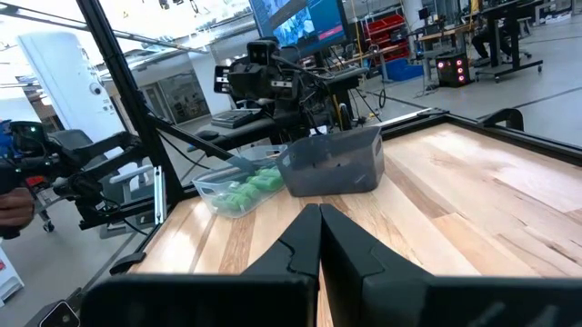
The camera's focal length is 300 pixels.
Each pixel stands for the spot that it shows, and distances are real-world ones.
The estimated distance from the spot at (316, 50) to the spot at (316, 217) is 1142 mm.
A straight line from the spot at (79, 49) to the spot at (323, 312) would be 4087 mm long.
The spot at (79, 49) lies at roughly 3271 mm from the camera.
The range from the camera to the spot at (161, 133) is 741 mm.
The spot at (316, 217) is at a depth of 89 mm.
